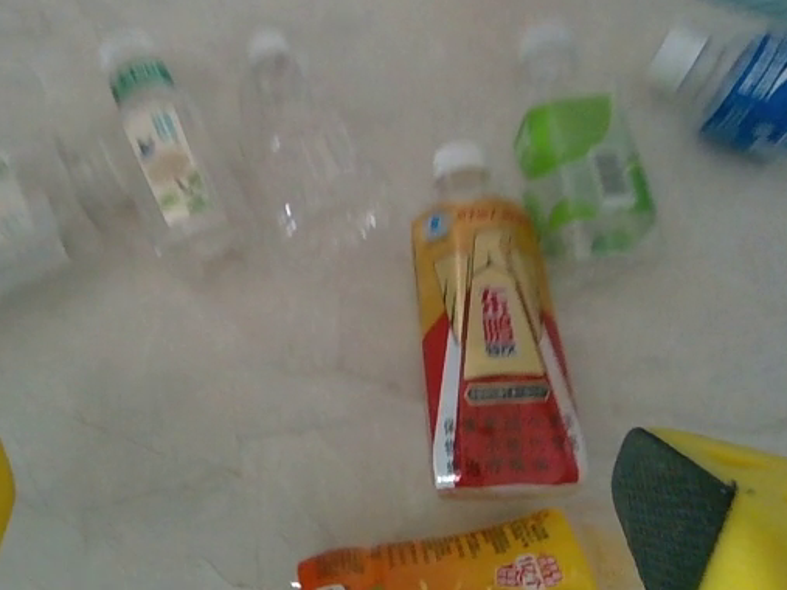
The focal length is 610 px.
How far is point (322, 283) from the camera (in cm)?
36.7
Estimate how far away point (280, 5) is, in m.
0.450
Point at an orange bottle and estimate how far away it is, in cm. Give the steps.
Position in the image: (450, 575)
Edges: (312, 557), (585, 557)
Span in the image = 585 - 312 = 273 px
Real span ~ 11.6 cm
Distance = focal length * real span / span in the image = 610 * 11.6 / 273 = 25.9 cm
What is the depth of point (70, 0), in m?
0.475
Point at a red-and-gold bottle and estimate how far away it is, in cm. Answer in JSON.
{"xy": [489, 342], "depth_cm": 27.8}
